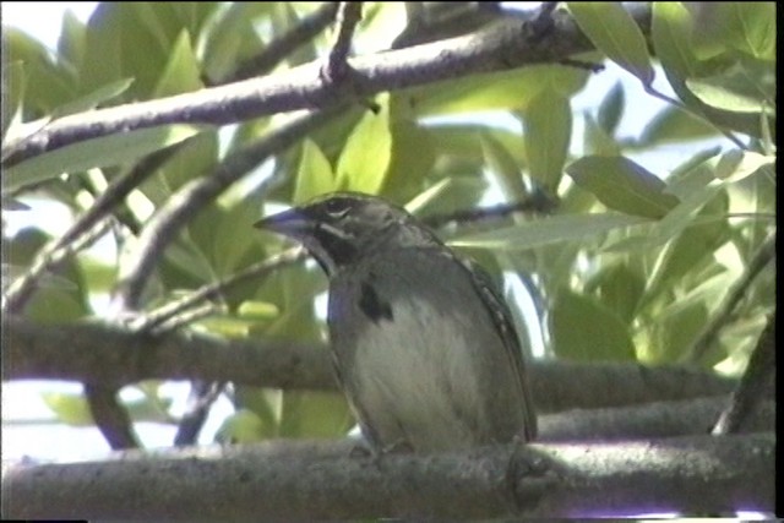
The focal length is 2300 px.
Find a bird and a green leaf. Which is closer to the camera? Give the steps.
Bird: at (413, 330), depth: about 61.7 cm
Green leaf: at (548, 230), depth: about 52.2 cm
Comparison: 52.2 < 61.7
Closer to the camera: green leaf
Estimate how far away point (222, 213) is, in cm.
63.6
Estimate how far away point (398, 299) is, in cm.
62.9
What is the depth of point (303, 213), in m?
0.601
